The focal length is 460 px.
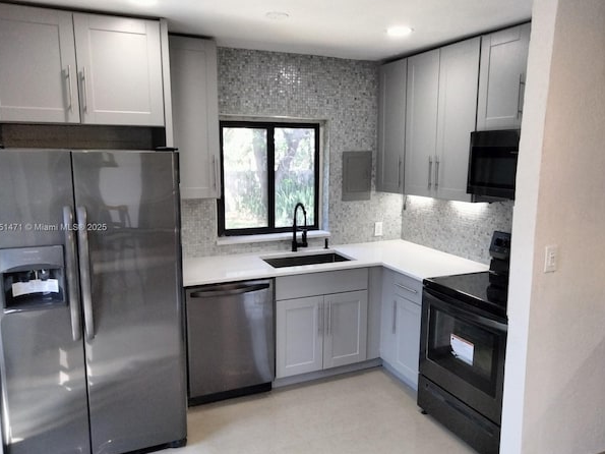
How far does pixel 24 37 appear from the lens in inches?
93.9

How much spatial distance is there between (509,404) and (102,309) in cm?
212

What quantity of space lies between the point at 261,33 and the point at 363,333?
2.22 metres

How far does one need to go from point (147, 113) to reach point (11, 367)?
1.53 metres

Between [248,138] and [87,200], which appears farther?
[248,138]

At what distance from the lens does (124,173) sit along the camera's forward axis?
233 centimetres

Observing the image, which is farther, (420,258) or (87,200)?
(420,258)

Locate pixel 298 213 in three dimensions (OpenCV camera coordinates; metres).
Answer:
(-0.03, -0.12, 3.84)

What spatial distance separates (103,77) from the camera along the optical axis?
2577 mm

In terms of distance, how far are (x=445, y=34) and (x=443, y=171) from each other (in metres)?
0.89

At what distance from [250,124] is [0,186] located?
185cm

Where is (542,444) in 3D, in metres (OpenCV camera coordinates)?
(1.21, 1.09, 2.30)

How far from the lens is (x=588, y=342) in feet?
7.63

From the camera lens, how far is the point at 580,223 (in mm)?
2205

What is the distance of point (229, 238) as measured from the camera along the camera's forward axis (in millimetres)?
3585

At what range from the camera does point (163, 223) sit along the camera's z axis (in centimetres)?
242

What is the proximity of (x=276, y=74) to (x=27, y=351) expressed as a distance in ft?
8.06

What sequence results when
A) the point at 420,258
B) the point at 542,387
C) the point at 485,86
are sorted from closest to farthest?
the point at 542,387, the point at 485,86, the point at 420,258

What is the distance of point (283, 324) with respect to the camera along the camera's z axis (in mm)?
3168

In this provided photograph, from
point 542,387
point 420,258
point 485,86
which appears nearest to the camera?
point 542,387

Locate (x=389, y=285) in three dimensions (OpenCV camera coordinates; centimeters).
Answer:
(64, 43, 333)

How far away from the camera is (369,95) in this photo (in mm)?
3859
